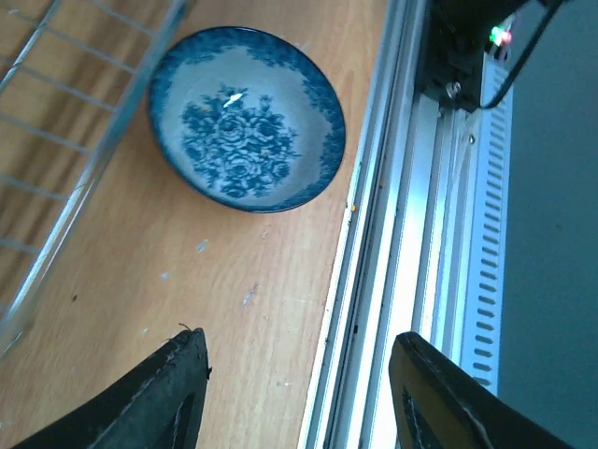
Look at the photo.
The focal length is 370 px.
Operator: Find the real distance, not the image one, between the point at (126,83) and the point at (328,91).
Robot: 13.7 cm.
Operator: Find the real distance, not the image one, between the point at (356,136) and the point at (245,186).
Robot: 11.5 cm.
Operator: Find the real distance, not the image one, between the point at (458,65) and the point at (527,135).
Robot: 11.3 cm.
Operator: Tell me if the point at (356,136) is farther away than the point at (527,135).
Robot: No.
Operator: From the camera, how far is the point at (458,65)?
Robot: 34.7 cm.
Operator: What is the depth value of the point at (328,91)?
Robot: 24.0 cm.
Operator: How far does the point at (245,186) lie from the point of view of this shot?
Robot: 24.7 cm.
